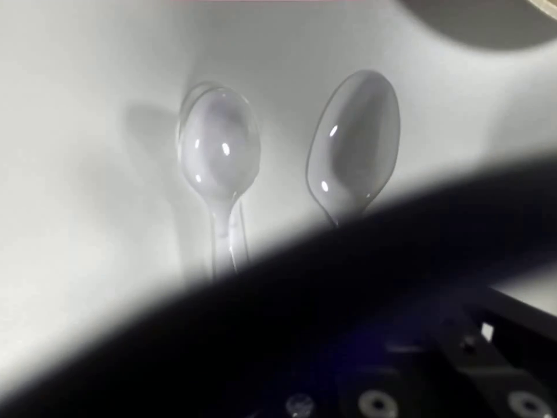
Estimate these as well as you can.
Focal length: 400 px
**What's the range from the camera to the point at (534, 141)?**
roughly 286 mm

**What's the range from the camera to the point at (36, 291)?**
roughly 174 mm

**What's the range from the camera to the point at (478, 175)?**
roughly 271 mm

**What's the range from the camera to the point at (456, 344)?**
roughly 89 mm

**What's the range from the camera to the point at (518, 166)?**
roughly 284 mm

